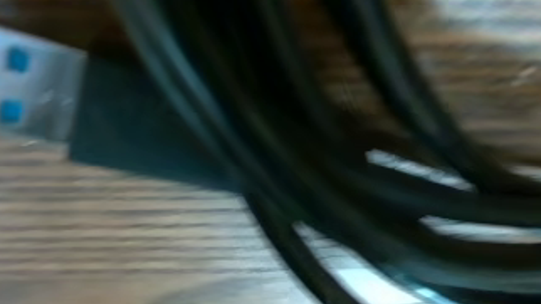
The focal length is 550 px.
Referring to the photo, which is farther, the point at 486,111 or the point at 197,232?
the point at 197,232

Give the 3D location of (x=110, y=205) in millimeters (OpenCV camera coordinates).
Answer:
(-25, 9, 91)

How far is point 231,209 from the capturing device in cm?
8.9

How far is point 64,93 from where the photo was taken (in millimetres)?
66

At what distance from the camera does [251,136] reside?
0.064 metres

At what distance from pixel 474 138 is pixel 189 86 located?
4.0cm

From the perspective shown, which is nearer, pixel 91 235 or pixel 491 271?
pixel 491 271

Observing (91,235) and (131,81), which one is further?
(91,235)

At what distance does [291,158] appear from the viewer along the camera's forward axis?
0.065 metres

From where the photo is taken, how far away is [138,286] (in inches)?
4.24

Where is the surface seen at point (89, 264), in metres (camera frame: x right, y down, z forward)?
(-0.033, 0.021, 0.103)

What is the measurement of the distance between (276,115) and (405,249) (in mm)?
25

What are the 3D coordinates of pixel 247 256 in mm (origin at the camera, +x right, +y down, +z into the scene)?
(-4, 19, 99)

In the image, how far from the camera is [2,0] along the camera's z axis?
6.7 centimetres

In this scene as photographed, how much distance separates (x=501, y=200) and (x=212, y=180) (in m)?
0.039

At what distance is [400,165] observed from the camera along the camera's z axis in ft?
0.251

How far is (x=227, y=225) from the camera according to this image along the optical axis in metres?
0.093

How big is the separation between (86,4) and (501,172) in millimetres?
56

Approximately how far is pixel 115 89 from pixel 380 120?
3.3 cm

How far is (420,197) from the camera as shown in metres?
0.070
